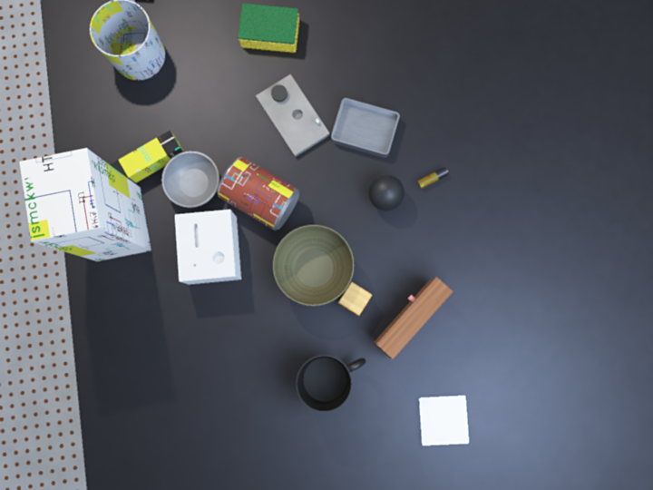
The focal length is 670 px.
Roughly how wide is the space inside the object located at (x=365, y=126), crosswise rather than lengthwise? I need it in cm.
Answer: 6.8 centimeters
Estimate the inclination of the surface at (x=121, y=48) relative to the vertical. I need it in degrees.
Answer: 90 deg
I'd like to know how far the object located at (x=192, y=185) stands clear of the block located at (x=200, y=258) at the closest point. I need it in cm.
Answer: 1.7 centimeters
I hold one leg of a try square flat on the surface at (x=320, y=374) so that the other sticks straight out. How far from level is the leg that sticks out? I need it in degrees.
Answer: 90 deg
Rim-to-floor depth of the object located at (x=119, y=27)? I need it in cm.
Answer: 9.4 centimeters
